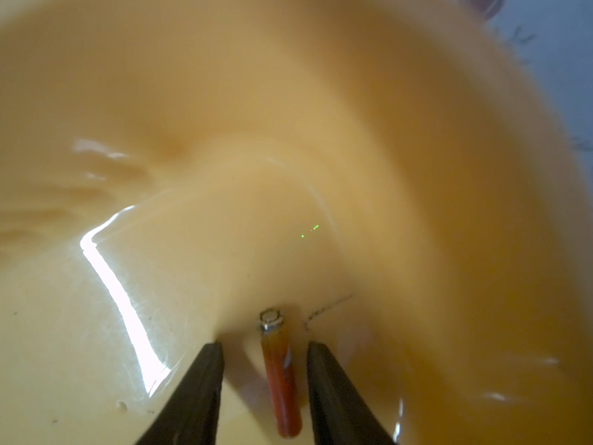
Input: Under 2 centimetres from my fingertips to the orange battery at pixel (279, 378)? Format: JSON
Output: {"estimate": true}
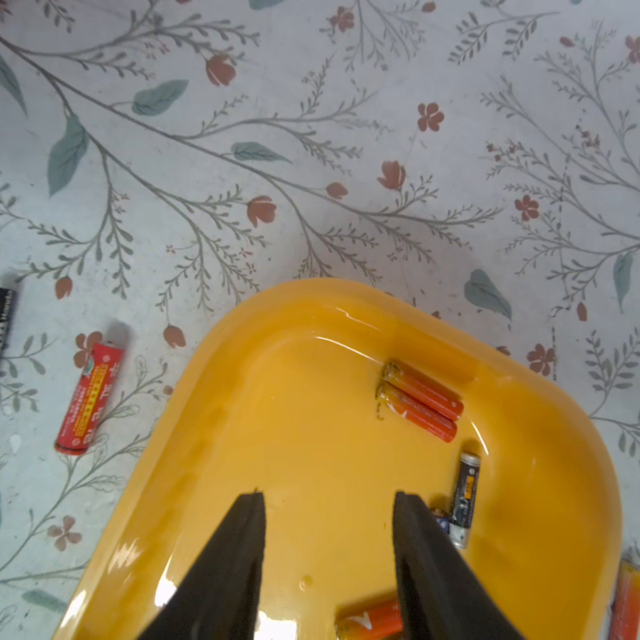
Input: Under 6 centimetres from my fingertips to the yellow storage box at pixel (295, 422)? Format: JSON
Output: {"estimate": false}
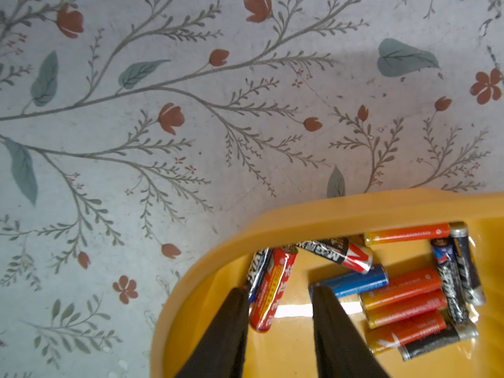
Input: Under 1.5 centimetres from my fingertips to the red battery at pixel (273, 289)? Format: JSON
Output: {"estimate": false}
